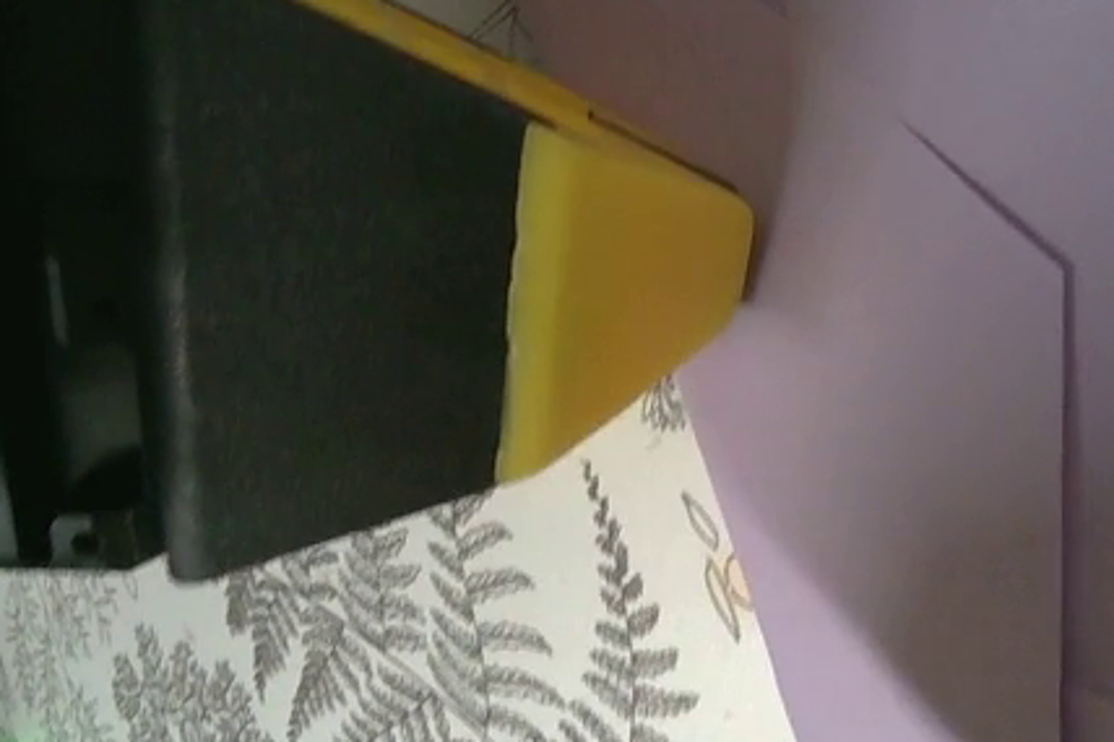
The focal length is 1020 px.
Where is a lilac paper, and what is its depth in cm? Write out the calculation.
Position in the image: (883, 386)
Edges: (703, 445), (1062, 307)
Span in the image = √((1062 − 703)² + (445 − 307)²) = 385 px
Actual span ≈ 4.4 cm
Distance = focal length × actual span / span in the image = 1020 × 4.4 / 385 = 11.7 cm
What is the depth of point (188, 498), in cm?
9.1
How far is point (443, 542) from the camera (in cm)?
16.2
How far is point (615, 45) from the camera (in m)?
0.131
